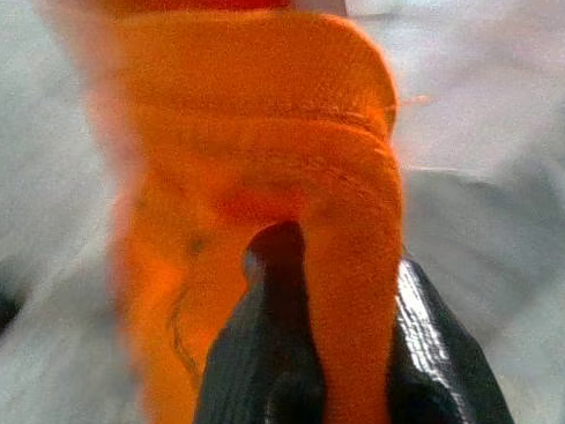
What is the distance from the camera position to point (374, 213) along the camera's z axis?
0.201 ft

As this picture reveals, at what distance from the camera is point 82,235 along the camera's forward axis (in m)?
0.733

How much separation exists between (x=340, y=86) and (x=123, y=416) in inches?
26.78

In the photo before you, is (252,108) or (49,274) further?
(49,274)

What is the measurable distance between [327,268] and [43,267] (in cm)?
73.7

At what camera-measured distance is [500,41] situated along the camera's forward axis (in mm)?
984

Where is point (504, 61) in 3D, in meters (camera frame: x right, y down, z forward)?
(0.459, -0.310, 0.966)

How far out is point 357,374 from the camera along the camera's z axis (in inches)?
2.27

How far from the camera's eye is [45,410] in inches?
24.50

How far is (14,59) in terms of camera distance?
836 millimetres

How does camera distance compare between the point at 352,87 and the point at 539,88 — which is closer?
the point at 352,87

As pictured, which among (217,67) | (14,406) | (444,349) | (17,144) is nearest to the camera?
(444,349)

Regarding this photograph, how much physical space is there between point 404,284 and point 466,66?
995 mm

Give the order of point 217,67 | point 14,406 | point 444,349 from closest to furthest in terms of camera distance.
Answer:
point 444,349, point 217,67, point 14,406

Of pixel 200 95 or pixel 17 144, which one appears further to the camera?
pixel 17 144

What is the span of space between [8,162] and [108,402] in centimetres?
43.4

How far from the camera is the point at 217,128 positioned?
0.272 feet

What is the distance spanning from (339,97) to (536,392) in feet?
2.805

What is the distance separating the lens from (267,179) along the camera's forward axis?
0.251 feet

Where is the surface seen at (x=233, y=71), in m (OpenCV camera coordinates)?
(-0.008, -0.023, 0.078)

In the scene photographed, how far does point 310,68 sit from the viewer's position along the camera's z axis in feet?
0.223

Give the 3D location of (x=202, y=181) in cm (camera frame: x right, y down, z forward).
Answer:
(-1.6, -0.6, 9.8)

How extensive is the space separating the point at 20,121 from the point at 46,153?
76 mm
